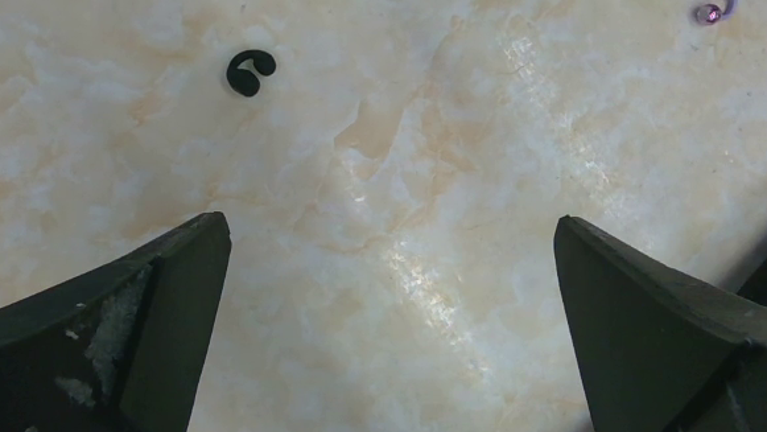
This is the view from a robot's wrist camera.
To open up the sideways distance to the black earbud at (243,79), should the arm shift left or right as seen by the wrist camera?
right

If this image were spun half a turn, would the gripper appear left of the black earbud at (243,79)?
yes

